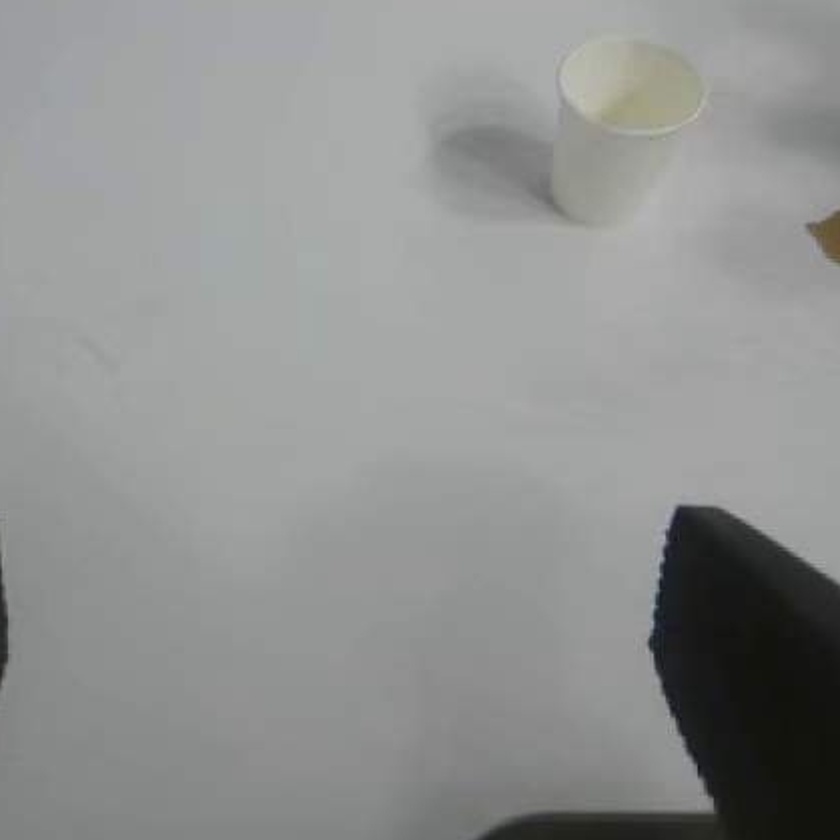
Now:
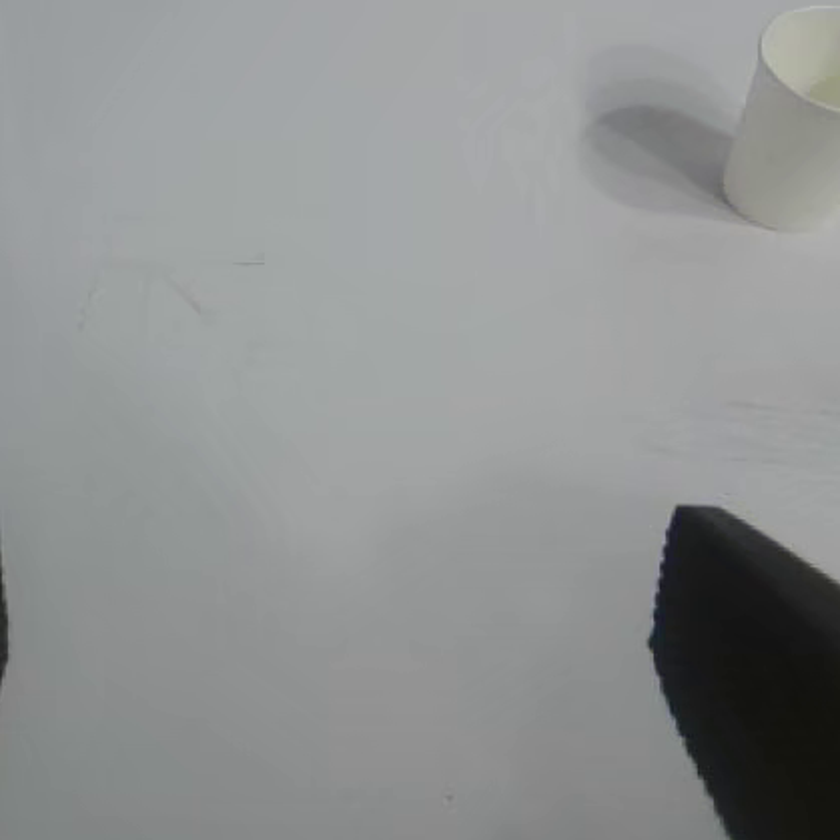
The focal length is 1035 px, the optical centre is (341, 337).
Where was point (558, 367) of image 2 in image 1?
[421, 375]
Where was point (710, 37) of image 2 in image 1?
[531, 52]
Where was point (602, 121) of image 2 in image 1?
[442, 141]
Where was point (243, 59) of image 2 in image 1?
[113, 117]
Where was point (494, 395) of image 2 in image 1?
[367, 407]
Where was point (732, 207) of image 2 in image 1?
[560, 211]
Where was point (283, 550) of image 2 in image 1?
[198, 568]
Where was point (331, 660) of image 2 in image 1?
[249, 657]
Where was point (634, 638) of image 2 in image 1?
[501, 602]
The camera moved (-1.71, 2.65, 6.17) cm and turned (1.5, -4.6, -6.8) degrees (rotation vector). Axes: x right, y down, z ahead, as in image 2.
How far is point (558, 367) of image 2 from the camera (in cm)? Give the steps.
Match in image 1: (421, 375)
Lens distortion: small
With the camera's turn undone = (421, 375) rotated by (-1.5, 4.6, 6.8) degrees = (499, 417)
Shift in x = 499 − 558 = -59 px
Pixels from centre = 499 − 341 = 158 px
Depth = (focal length × move right − pixels from centre × move ahead) / shift = (1035 × (-1.71) − 158 × 6.17) / (-59) = (-1769.85 − 974.86) / (-59) = -2744.71 / (-59) = 46.5 cm
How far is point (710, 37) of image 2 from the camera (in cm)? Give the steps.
Match in image 1: (531, 52)
Lens distortion: small
With the camera's turn undone = (531, 52) rotated by (-1.5, 4.6, 6.8) degrees = (648, 105)
Shift in y = 105 − 37 = 68 px
Pixels from centre = 105 − 337 = -232 px
Depth = (focal length × move down − pixels from centre × move ahead) / shift = (1035 × 2.65 − (-232) × 6.17) / 68 = (2742.75 − (-1431.44)) / 68 = 4174.19 / 68 = 61.4 cm
